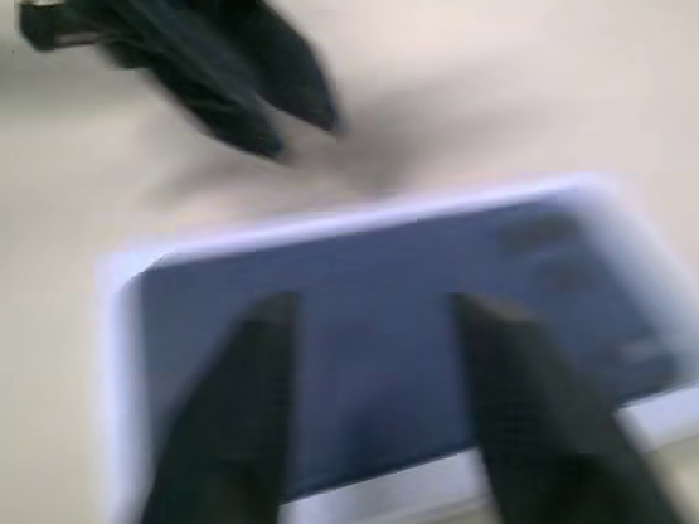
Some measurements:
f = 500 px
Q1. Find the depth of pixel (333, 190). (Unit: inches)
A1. 8.0 in

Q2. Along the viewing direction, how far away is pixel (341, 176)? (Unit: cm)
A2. 20.9 cm

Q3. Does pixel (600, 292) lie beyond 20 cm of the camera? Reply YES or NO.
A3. NO

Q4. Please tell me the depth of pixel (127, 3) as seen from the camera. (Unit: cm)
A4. 15.0 cm

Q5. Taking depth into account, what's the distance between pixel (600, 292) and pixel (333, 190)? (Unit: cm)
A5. 10.4 cm

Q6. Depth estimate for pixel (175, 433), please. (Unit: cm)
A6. 6.0 cm

